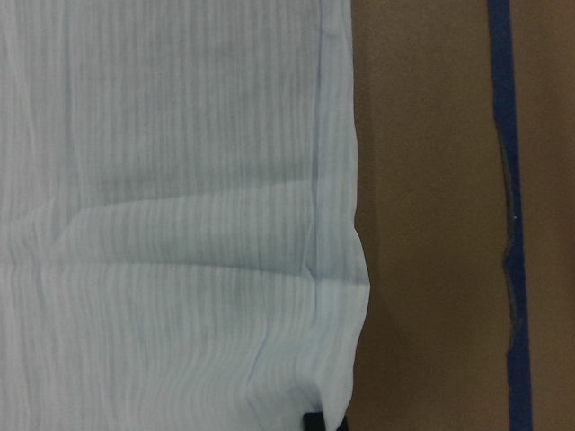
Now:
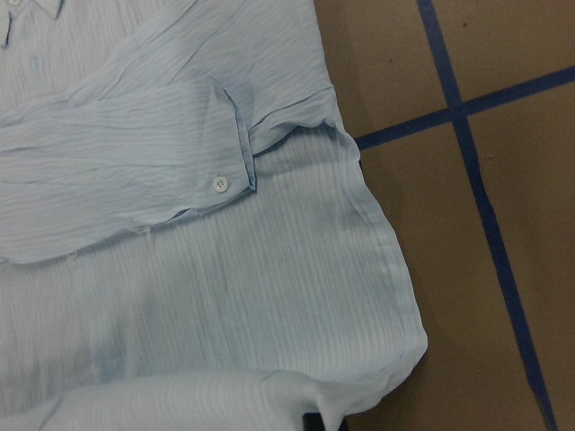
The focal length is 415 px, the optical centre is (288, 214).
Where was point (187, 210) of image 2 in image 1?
out of view
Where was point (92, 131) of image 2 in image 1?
out of view
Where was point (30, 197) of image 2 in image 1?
out of view
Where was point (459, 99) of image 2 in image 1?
out of view
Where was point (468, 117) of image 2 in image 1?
out of view
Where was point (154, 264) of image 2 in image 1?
out of view
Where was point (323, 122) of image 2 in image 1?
out of view
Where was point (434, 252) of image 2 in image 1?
out of view
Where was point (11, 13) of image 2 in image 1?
out of view
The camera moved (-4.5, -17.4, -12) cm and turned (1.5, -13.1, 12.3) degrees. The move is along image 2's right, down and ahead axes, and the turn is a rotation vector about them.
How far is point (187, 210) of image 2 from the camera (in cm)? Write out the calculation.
Match in image 1: out of view, so can't triangulate
Depth ≈ 35.3 cm
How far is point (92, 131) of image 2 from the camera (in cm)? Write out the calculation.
Match in image 1: out of view, so can't triangulate
Depth ≈ 38.2 cm
